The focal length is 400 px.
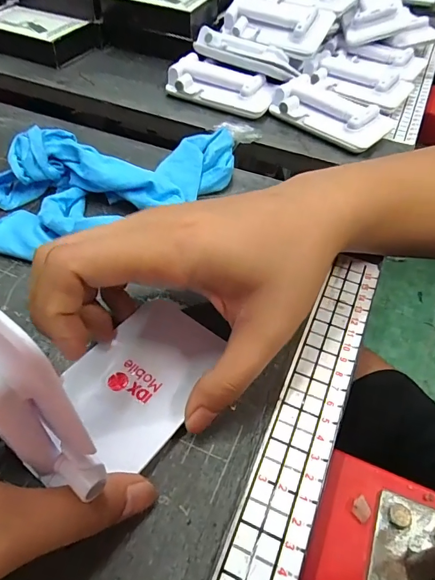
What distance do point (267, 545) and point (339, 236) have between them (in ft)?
0.49

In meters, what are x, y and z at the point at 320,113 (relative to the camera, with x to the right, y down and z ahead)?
(0.098, -0.166, 0.380)

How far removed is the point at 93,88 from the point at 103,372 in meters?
0.34

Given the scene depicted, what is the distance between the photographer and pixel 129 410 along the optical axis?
0.20m

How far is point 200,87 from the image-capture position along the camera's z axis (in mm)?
412

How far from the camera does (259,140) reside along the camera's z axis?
1.202ft

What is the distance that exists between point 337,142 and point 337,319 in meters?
0.19

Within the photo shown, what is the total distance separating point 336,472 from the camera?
208 millimetres

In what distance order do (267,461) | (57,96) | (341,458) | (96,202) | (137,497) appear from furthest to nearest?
(57,96) > (96,202) > (341,458) > (267,461) > (137,497)

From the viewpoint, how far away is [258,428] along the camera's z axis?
0.652ft

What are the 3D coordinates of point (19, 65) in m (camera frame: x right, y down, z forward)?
(-0.221, -0.250, 0.453)

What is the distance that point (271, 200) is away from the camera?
200mm

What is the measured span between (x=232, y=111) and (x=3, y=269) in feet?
0.85

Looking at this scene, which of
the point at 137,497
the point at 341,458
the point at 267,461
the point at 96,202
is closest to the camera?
the point at 137,497

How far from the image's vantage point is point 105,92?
1.359ft

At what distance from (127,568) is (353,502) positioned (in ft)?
0.37

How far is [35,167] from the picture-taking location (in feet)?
0.95

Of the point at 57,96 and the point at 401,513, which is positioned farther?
the point at 57,96

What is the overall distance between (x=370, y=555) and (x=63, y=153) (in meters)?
0.31

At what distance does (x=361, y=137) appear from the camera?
355 mm

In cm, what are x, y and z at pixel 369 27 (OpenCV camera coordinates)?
(16.5, -28.4, 43.8)

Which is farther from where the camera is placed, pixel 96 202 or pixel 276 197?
pixel 96 202

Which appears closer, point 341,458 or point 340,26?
point 341,458
